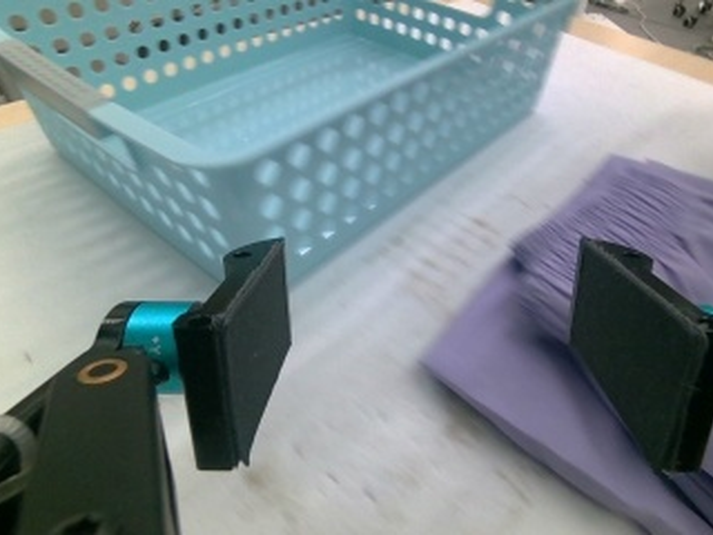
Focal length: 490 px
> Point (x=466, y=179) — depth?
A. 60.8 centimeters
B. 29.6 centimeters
B
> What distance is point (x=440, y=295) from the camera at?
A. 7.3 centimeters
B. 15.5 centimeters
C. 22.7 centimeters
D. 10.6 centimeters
C
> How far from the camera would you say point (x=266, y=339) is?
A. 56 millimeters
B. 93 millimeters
B
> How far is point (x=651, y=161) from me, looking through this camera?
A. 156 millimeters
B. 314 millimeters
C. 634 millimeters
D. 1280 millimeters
B
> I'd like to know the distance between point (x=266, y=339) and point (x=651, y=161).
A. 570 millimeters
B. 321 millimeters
B
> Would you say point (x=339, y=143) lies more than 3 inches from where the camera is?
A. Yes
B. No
A
